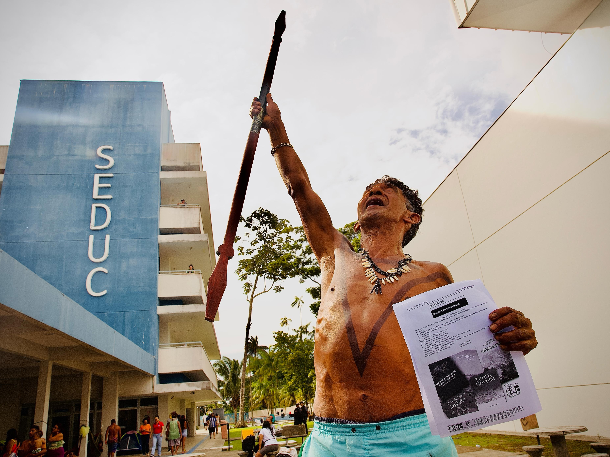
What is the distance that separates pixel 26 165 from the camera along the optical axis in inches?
737

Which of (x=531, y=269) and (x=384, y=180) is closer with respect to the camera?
(x=384, y=180)

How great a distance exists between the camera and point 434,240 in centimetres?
1216

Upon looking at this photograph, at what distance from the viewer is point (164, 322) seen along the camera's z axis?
752 inches

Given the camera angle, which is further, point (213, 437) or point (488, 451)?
point (213, 437)

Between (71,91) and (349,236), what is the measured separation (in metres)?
15.2

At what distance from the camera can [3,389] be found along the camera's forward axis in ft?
49.8

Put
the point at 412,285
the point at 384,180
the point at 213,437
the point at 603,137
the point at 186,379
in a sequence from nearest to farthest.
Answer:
the point at 412,285 < the point at 384,180 < the point at 603,137 < the point at 186,379 < the point at 213,437

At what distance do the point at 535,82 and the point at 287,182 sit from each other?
6.92 metres

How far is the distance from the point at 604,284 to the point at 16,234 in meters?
20.5

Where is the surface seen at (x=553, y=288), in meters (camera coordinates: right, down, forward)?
(4.39, 1.06, 7.15)

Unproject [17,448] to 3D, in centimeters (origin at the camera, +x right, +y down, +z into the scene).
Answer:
(-597, 457, 866)

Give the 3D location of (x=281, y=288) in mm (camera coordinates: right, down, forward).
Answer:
(-1275, 3316, 22626)

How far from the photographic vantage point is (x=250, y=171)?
2.50m

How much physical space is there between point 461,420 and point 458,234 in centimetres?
986

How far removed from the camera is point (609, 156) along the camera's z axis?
19.2ft

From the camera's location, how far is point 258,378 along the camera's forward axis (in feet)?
159

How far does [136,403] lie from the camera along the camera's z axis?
18524mm

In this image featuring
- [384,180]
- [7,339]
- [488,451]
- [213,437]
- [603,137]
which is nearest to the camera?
[384,180]

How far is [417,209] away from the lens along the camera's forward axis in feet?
9.04

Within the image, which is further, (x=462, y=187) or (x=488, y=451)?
(x=462, y=187)

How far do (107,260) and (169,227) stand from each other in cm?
294

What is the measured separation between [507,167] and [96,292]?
16.0 metres
